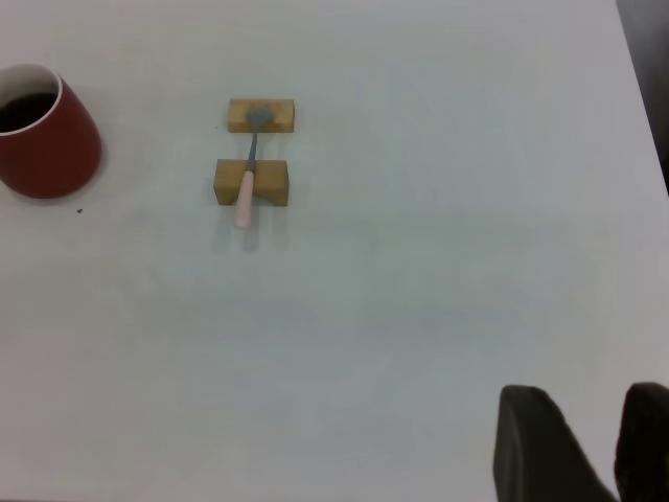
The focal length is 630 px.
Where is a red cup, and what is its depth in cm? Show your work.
Location: (49, 157)
Edge pixels: (50, 69), (50, 198)
Size in pixels = 198 - 69 = 129 px
True size ≈ 10.9 cm
Distance from the camera = focal length · true size / size in pixels = 630 · 10.9 / 129 = 53.2 cm
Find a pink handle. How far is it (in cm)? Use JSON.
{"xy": [243, 219], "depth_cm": 50.3}
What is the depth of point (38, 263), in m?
0.535
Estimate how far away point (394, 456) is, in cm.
45.7
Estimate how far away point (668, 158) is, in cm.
100.9
